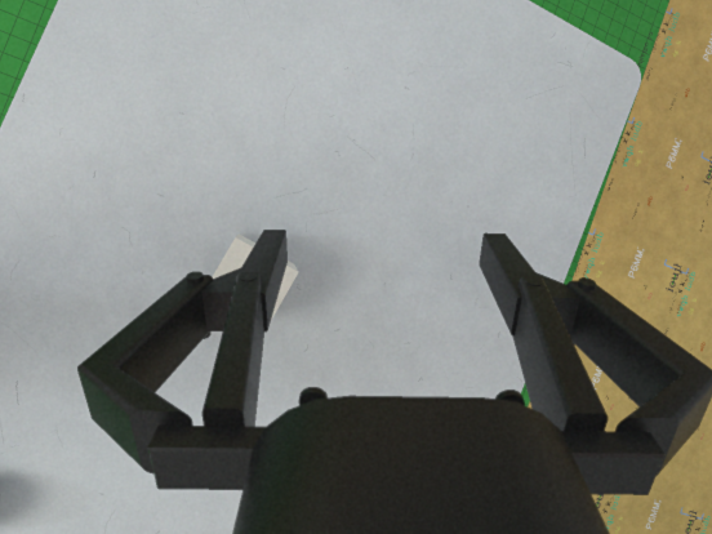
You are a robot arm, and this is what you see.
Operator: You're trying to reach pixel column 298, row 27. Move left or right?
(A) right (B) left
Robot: B
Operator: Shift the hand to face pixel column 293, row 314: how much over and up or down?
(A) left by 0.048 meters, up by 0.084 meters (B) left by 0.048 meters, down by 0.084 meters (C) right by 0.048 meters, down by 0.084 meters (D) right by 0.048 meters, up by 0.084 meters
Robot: B
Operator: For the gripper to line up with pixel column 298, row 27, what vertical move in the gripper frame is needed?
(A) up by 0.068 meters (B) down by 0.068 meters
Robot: A
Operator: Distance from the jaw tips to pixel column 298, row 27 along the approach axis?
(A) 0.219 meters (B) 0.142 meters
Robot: B
